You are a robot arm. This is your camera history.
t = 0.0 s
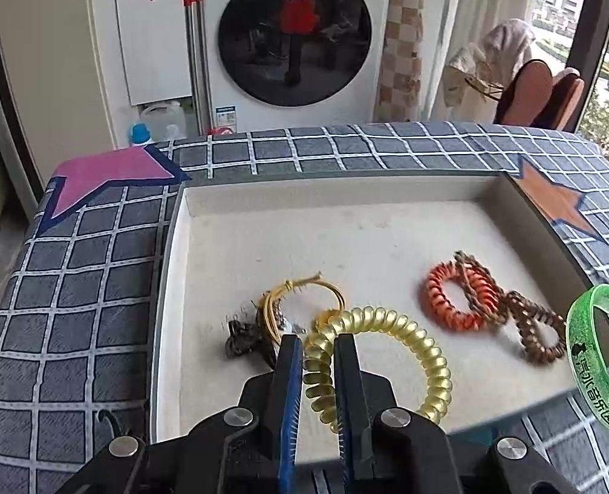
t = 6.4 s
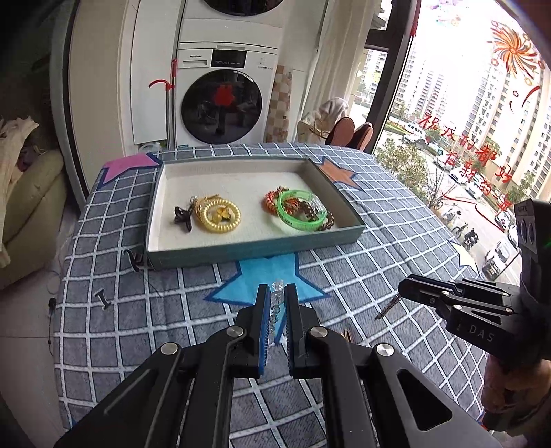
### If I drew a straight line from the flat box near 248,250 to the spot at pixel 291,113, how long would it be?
Around 146.7 centimeters.

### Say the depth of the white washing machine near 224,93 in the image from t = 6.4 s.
I'd estimate 100.3 centimeters.

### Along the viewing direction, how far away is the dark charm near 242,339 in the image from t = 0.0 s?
About 20.1 centimeters from the camera.

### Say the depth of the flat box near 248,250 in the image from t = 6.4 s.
Approximately 24.3 centimeters.

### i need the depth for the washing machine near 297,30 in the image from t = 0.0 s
Its depth is about 102.4 centimeters.

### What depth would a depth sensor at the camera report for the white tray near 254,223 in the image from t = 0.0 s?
About 29.5 centimeters.

